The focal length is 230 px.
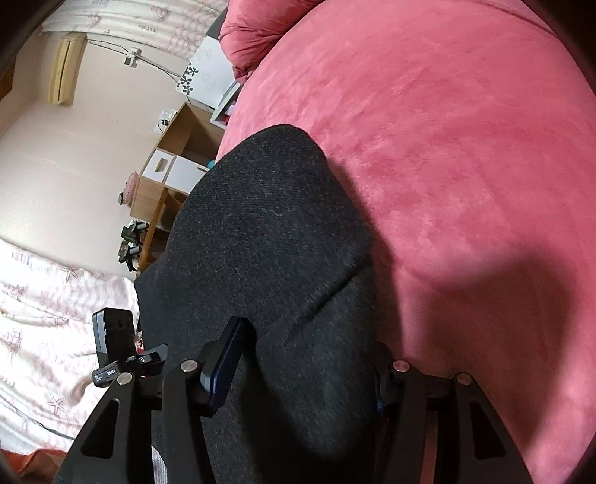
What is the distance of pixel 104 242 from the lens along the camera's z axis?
1340mm

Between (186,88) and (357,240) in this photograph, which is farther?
(186,88)

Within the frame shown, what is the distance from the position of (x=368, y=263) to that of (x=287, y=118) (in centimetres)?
23.7

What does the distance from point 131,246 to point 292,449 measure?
1.651m

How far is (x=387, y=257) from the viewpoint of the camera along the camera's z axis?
0.107 metres

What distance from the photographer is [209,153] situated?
2079 millimetres

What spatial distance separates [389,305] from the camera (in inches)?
3.99

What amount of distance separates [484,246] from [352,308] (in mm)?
61

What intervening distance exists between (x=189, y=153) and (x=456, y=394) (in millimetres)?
2530

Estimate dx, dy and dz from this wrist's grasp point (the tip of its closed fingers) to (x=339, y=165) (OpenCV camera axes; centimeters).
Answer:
(3.2, -10.3, 2.3)

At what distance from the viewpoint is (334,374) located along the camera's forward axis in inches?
3.01

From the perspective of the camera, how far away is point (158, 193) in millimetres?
1299

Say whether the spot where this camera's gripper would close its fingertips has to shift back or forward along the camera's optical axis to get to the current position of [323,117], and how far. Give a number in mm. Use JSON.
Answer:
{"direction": "forward", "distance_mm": 58}

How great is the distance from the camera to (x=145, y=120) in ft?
5.192

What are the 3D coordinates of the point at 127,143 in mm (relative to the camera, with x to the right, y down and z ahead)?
(-1539, -1081, 1529)

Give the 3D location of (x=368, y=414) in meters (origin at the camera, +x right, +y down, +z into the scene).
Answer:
(0.028, 0.058, 0.068)

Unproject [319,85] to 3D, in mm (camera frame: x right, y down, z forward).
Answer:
(31, -203, 212)

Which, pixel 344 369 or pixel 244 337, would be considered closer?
pixel 344 369

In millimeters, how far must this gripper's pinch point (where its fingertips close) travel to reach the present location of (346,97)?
192

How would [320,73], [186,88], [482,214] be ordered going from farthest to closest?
[186,88] > [320,73] > [482,214]

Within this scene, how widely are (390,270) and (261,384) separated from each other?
82 millimetres

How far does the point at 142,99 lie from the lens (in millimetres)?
1372

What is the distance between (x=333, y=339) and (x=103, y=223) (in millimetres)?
2007

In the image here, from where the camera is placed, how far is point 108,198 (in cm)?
139.6

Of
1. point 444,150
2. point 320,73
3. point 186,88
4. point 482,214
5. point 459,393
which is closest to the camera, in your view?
point 459,393

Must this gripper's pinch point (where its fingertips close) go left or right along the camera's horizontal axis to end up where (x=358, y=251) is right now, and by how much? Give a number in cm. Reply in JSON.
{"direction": "right", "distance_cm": 2.7}

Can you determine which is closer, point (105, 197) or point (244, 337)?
point (244, 337)
